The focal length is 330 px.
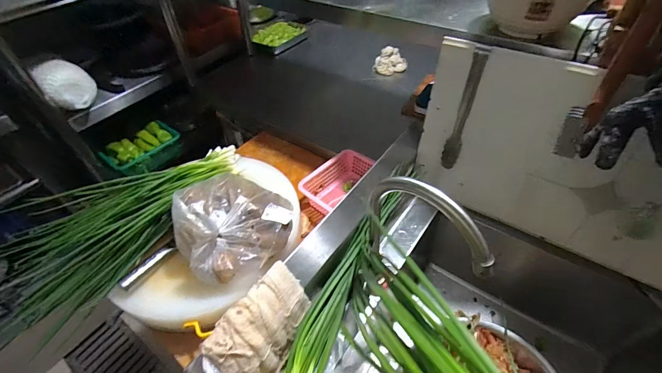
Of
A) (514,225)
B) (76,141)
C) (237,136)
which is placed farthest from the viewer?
(237,136)

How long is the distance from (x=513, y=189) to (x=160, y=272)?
0.654 m

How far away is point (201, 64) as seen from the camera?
1.141 metres

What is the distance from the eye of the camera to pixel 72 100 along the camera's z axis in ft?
2.835

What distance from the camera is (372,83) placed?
3.751ft

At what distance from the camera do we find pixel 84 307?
4.083ft

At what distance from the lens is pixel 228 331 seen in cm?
40.4

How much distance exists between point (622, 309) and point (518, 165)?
36.7 cm

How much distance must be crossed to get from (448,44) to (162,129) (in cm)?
103.3

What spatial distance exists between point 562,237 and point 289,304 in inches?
19.32

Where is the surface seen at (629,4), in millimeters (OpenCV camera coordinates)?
(345, -210, 379)

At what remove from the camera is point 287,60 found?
4.078ft

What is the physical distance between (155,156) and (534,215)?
3.780 feet

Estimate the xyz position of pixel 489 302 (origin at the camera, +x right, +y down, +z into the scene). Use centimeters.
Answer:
(35.9, 26.3, 74.2)

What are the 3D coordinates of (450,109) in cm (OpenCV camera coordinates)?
(20.7, -13.3, 56.7)

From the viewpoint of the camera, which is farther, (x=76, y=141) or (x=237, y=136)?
(x=237, y=136)

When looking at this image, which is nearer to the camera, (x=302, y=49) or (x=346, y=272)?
(x=346, y=272)

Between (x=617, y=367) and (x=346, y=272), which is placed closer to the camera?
(x=346, y=272)

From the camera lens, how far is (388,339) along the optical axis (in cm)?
33.9

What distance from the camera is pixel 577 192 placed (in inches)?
20.69

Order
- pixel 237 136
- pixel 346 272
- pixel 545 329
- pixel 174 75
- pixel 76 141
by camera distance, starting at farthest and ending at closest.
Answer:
pixel 237 136, pixel 174 75, pixel 76 141, pixel 545 329, pixel 346 272

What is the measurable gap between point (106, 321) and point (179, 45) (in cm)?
108.9

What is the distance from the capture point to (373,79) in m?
1.157
